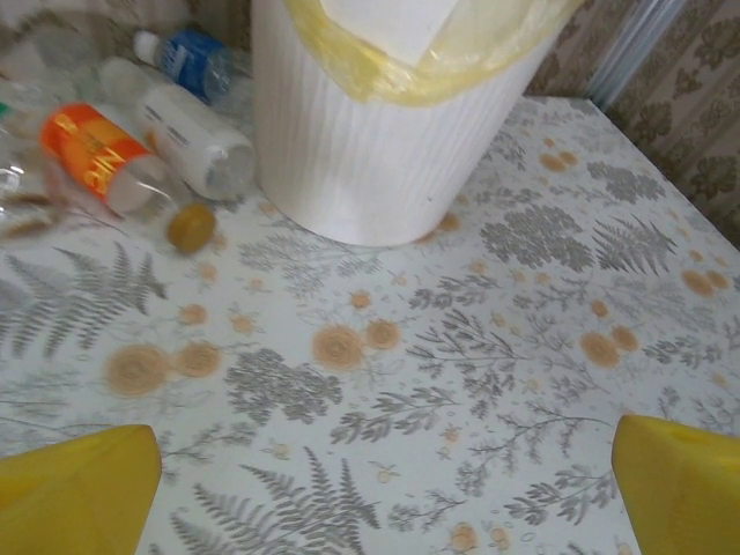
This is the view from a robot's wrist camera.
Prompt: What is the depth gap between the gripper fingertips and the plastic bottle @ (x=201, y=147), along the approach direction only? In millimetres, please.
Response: 319mm.

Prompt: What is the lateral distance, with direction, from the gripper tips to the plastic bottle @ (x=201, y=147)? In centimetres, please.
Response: Left 14.8cm.

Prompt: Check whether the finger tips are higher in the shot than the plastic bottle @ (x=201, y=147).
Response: No.

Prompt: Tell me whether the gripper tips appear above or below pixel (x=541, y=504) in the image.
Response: Above.

